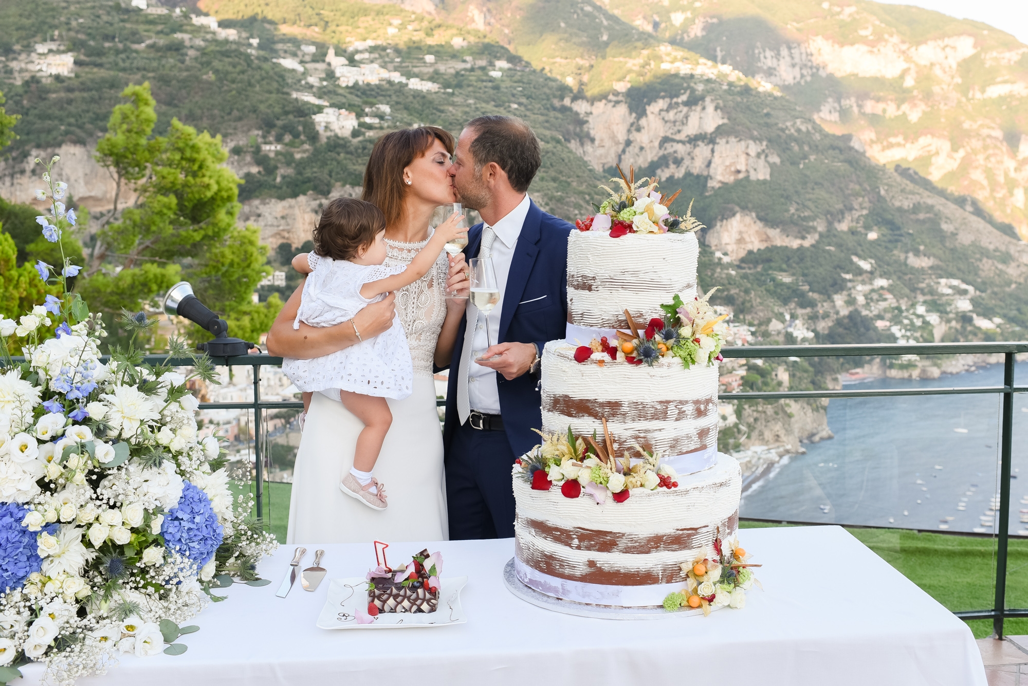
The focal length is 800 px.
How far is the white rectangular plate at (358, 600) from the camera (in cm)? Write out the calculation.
Opposite edges: (317, 619), (466, 618)
Physical size across the view ≈ 31.4 cm
Apparent size = √((466 - 317)² + (619 - 618)²) = 149 px
Distance from the camera = focal length · physical size / apparent size = 800 · 31.4 / 149 = 168.6 cm
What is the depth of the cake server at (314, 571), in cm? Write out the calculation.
Opposite edges: (324, 550), (301, 583)
Physical size across the view ≈ 9.4 cm
Apparent size = √((324 - 301)² + (583 - 550)²) = 40 px
Distance from the camera = focal length · physical size / apparent size = 800 · 9.4 / 40 = 188.0 cm
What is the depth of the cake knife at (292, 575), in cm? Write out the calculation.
Opposite edges: (303, 546), (280, 597)
Physical size across the view ≈ 13.1 cm
Apparent size = √((303 - 280)² + (597 - 546)²) = 56 px
Distance from the camera = focal length · physical size / apparent size = 800 · 13.1 / 56 = 187.1 cm
